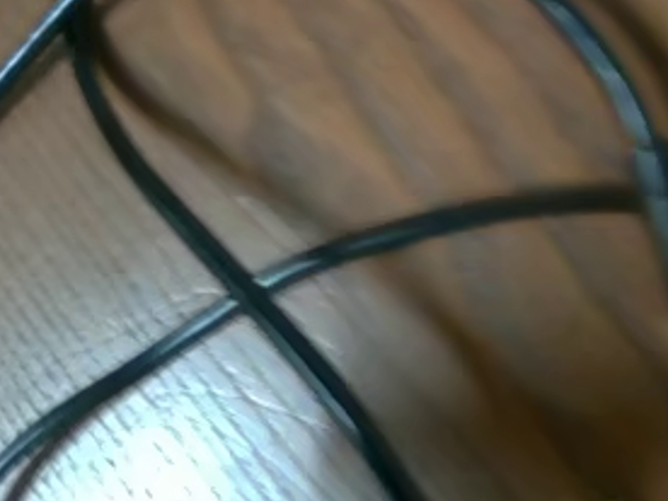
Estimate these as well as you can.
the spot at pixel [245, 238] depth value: 149 millimeters
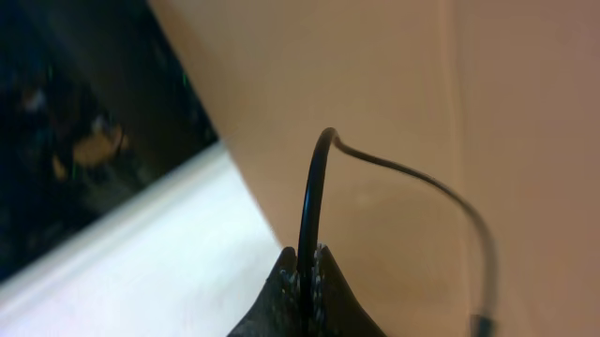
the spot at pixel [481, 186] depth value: 253 millimeters
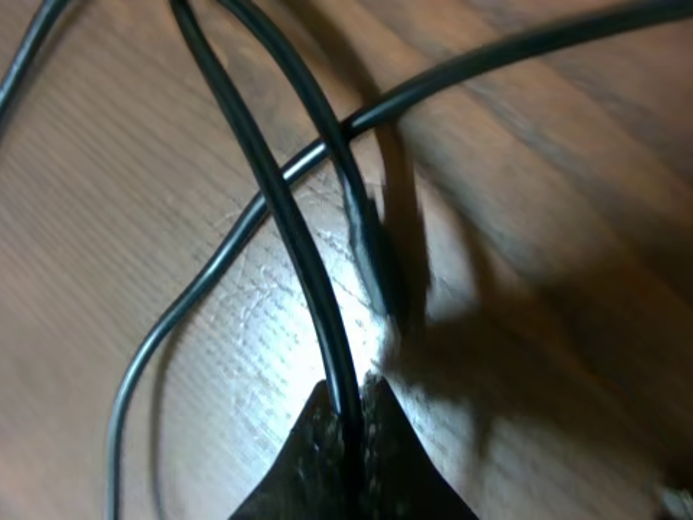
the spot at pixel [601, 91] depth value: 81 millimeters
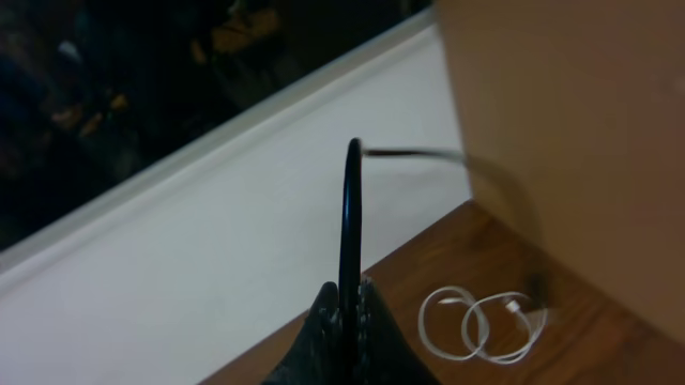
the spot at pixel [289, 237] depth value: 572 millimeters
